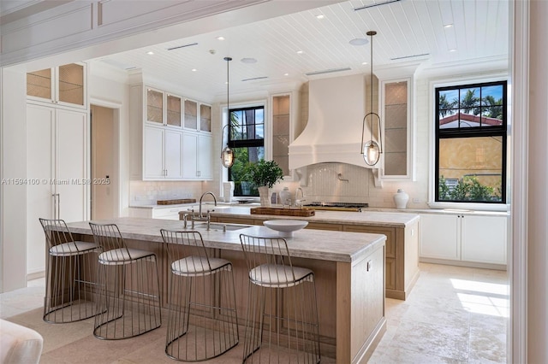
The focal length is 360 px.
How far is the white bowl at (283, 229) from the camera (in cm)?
292.4
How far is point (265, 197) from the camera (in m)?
5.336
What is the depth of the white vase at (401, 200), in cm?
595.3
